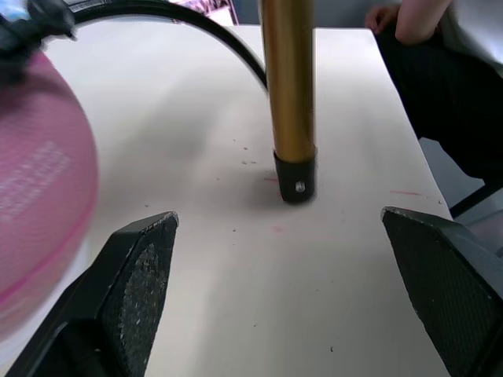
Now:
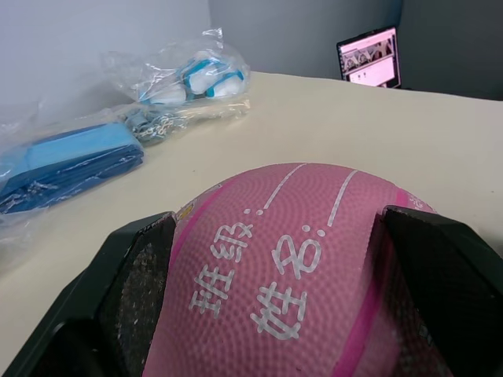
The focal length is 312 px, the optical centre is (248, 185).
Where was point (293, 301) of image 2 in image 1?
out of view
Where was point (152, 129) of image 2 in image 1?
out of view
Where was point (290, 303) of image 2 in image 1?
out of view
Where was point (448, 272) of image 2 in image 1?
on the gripper
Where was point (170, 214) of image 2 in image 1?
on the gripper
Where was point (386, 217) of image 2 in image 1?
on the gripper
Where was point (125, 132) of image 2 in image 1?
out of view
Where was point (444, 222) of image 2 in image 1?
on the gripper
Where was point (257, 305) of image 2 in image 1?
out of view
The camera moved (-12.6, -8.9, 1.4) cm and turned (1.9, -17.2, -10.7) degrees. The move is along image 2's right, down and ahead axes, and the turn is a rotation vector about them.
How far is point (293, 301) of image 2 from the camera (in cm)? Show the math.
Match in image 1: out of view, so can't triangulate
Depth: about 7.5 cm
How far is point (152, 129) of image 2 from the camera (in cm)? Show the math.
Match in image 1: out of view, so can't triangulate
Depth: about 44.6 cm
